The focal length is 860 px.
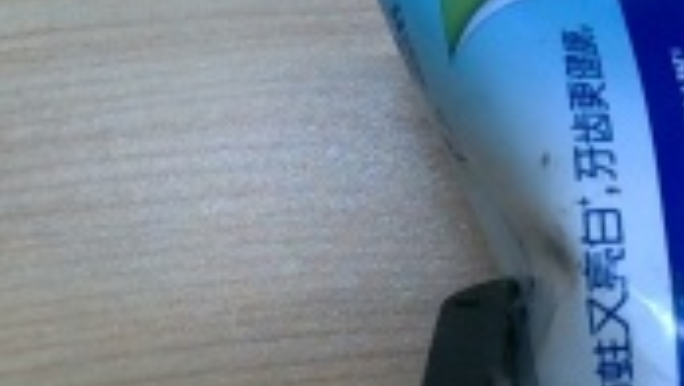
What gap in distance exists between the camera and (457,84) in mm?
80

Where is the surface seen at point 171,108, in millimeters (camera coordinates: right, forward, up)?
(-23, 130, 11)

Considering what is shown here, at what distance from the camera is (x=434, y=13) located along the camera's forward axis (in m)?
0.081

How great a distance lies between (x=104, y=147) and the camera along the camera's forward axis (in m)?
0.130

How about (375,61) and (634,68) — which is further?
(375,61)

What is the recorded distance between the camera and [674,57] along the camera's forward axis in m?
0.075

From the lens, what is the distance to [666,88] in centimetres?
7.4

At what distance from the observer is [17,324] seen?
125 millimetres

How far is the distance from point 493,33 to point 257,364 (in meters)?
0.060

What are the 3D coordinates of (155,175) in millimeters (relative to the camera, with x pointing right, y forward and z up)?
(-25, 128, 2)

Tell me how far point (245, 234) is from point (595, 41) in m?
0.062

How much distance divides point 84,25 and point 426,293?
6.3 centimetres

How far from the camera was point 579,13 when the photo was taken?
0.077 meters

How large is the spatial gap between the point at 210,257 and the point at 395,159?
29mm

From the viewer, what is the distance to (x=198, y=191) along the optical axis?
126mm

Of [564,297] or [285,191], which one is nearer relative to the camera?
[564,297]

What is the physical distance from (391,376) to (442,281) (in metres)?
0.015

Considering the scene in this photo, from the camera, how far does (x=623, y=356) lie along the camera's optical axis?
71mm

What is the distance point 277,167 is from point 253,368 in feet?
0.092

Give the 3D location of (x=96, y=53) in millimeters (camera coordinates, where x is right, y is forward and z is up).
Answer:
(-34, 134, 19)
